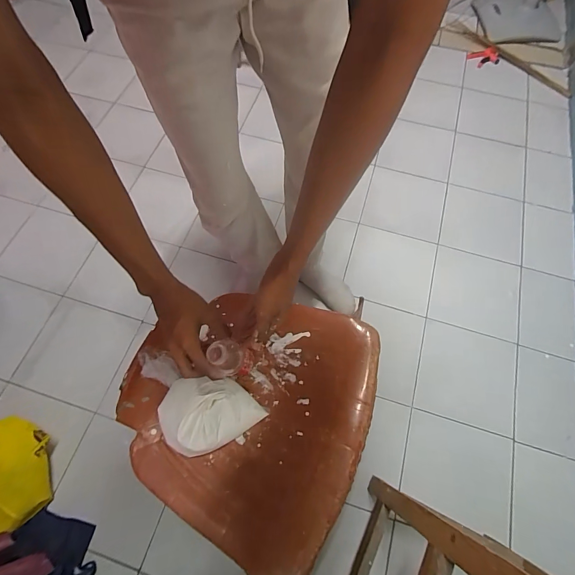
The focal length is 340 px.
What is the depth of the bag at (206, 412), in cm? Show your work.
Endpoints: (157, 413), (268, 413)
True size ≈ 19.7 cm
Size in pixels = 268 − 157 = 111 px
Distance from the camera = focal length × true size ÷ size in pixels = 340 × 19.7 ÷ 111 = 60.3 cm
